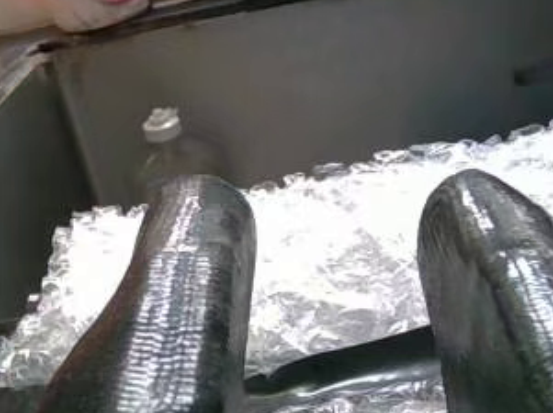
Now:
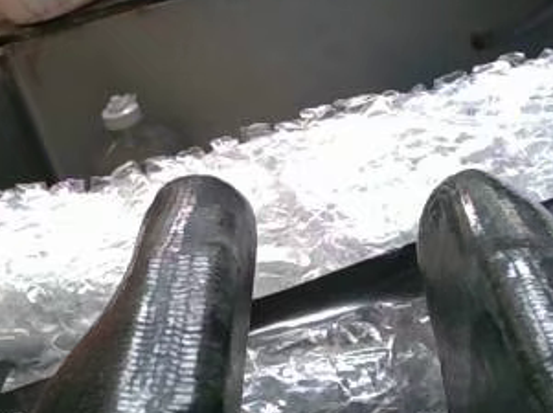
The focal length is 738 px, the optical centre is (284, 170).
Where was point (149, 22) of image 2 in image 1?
[196, 38]
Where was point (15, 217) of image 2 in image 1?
[95, 241]
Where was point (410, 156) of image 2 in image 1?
hidden
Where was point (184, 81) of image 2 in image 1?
[225, 98]
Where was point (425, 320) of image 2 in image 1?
hidden
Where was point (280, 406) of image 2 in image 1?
out of view
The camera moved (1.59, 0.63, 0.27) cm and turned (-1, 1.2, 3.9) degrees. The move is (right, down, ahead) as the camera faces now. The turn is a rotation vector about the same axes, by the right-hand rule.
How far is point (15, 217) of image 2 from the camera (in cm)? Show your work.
In image 1: (95, 241)
Lens distortion: small
Without the rotation = (95, 241) rotated by (1, -1.2, -3.9) degrees = (84, 242)
Shift in x = 84 − 15 = 69 px
Pixels from centre = 84 − 284 = -200 px
Depth = (focal length × move right − pixels from centre × move ahead) ÷ shift = (738 × 1.59 − (-200) × 0.27) ÷ 69 = (1173.42 − (-54)) ÷ 69 = 1227.42 ÷ 69 = 17.8 cm
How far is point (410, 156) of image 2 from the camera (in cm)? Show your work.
In image 1: hidden, so can't triangulate
Estimated depth ≈ 16.4 cm
